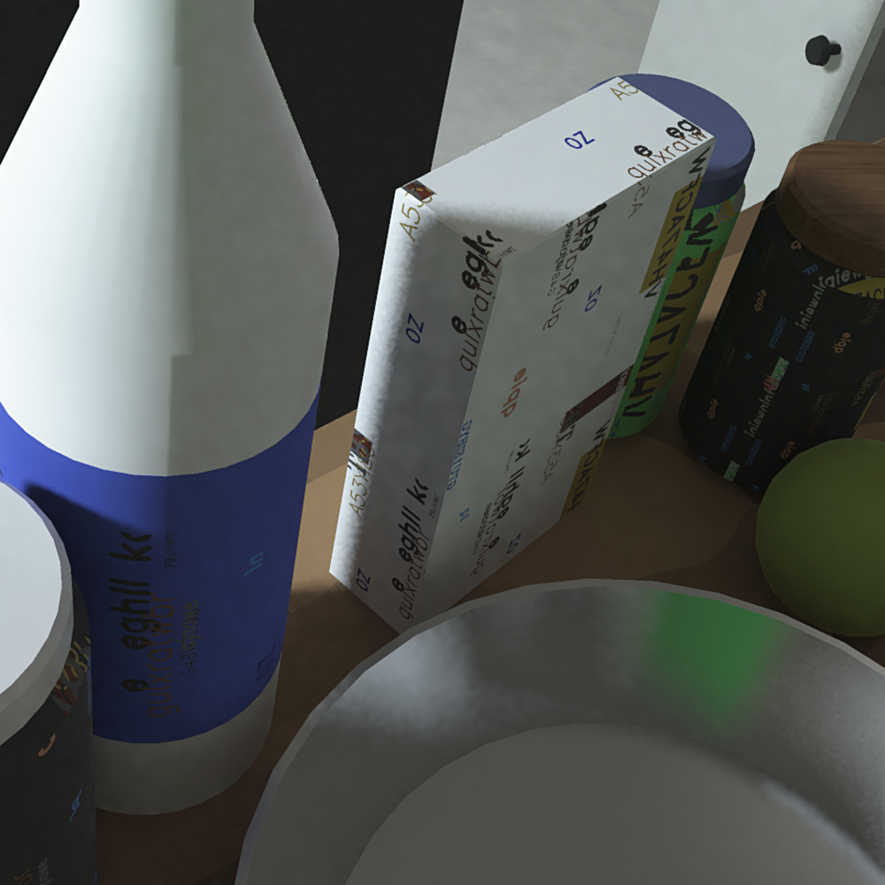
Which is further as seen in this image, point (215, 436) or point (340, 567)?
point (340, 567)

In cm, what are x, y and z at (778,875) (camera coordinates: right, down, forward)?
(10.2, 13.1, 42.2)

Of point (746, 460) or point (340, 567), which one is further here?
point (746, 460)

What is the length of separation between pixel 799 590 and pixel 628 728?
0.249 feet

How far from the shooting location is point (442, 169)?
0.368 m

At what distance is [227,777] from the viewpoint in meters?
0.411

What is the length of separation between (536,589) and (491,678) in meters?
0.031

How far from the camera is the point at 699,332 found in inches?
23.53

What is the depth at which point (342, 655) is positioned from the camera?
17.91 inches

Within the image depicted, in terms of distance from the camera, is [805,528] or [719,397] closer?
[805,528]

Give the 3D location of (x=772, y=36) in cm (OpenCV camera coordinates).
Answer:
(32.5, -40.0, 137.1)

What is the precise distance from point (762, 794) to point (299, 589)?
6.47 inches

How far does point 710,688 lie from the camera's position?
0.446 m

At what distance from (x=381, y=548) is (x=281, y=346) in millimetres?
168

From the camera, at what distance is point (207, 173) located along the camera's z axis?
26.1 cm

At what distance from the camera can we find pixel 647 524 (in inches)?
20.34

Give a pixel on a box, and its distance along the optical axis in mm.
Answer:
[507,342], 376 mm

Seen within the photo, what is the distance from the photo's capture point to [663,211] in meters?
0.404
